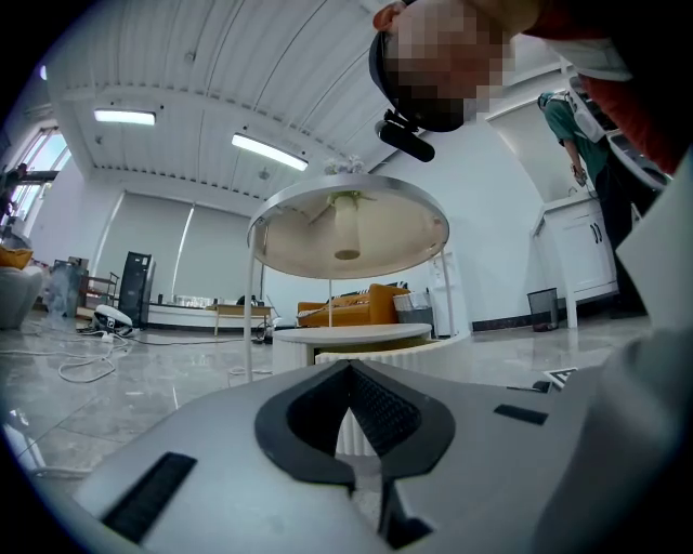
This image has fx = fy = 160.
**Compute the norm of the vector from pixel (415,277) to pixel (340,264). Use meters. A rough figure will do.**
1.5 m.

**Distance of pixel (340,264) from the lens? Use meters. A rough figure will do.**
0.6 m.

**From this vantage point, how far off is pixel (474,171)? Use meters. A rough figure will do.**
1.4 m.

